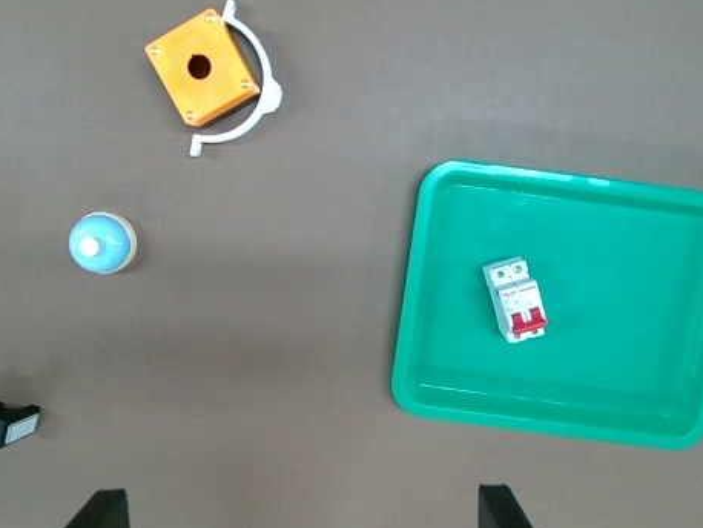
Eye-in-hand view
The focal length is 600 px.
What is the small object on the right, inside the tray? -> A white circuit breaker with a red switch
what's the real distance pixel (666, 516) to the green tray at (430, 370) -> 31.7 cm
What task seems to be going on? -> A gripper seems to be picking up or sorting small items on a table, perhaps into or out of a tray.
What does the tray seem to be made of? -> It seems to be made of smooth plastic.
